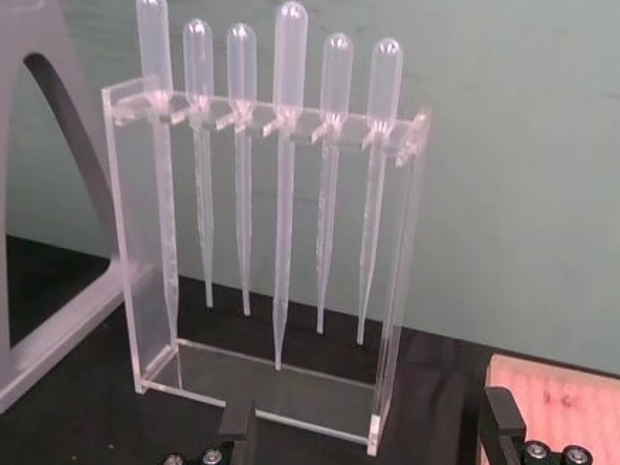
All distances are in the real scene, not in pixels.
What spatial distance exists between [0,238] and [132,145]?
0.099 meters

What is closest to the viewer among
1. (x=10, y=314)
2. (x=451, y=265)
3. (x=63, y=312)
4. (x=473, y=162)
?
(x=63, y=312)

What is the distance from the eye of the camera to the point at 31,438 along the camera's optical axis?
330 millimetres

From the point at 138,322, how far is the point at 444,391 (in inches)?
7.56

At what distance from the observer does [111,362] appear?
390 millimetres

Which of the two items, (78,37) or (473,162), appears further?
(78,37)

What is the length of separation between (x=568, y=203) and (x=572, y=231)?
3.4cm

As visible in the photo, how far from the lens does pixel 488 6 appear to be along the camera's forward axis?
520 millimetres

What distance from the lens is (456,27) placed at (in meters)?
0.542

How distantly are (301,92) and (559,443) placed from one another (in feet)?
0.622

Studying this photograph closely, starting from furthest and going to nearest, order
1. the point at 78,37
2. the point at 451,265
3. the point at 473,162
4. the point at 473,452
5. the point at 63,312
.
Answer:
the point at 78,37 > the point at 451,265 > the point at 473,162 > the point at 63,312 > the point at 473,452

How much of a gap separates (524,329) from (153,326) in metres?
0.481

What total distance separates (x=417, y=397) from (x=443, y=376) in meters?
0.024

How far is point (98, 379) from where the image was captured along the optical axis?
14.71 inches

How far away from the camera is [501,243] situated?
62.9 cm

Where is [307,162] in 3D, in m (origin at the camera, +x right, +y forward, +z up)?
(-0.003, 0.702, 0.088)

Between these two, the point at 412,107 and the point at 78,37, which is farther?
the point at 78,37

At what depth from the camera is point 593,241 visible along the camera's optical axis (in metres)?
0.588

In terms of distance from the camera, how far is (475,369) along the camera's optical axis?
349 mm

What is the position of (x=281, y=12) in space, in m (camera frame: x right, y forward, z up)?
(-0.012, 0.240, 0.095)

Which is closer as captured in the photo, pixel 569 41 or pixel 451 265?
pixel 569 41

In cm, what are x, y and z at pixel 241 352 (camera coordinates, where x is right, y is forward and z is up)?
(-4.7, 39.2, -8.4)

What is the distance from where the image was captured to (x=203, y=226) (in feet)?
1.055
